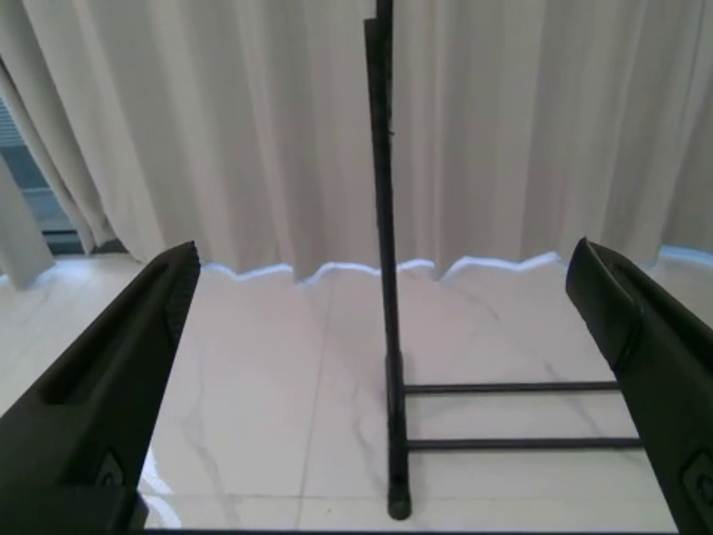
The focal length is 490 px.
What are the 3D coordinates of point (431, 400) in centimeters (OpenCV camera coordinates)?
(16.4, 28.9, 104.4)

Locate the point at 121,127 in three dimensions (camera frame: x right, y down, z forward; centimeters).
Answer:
(-63.2, -37.7, 127.9)

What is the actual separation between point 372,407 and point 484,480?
0.272 metres

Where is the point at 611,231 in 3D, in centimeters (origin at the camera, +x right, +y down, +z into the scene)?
(72.2, -10.2, 137.2)

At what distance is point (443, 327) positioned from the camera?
1.252 metres

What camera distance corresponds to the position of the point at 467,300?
4.397 feet

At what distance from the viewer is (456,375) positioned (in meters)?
1.115

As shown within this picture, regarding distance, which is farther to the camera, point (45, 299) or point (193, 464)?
point (45, 299)

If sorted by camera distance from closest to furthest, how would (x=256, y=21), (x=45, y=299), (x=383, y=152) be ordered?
(x=383, y=152)
(x=256, y=21)
(x=45, y=299)

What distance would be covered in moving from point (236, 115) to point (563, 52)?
32.39 inches

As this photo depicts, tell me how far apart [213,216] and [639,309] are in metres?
1.380

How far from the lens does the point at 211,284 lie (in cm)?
146.4

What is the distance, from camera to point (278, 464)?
932mm

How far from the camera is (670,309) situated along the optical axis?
171 millimetres

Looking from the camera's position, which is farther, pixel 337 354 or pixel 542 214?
pixel 542 214

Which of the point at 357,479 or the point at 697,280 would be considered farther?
the point at 697,280

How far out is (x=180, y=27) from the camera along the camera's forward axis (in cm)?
114.4

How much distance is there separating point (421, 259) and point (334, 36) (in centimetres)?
66.6

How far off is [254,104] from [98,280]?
0.777 meters

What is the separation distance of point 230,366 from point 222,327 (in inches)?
6.15

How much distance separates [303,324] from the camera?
129.4 cm

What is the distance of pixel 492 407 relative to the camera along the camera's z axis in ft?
3.331

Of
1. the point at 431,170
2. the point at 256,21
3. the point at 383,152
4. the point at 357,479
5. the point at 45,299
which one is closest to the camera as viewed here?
the point at 383,152
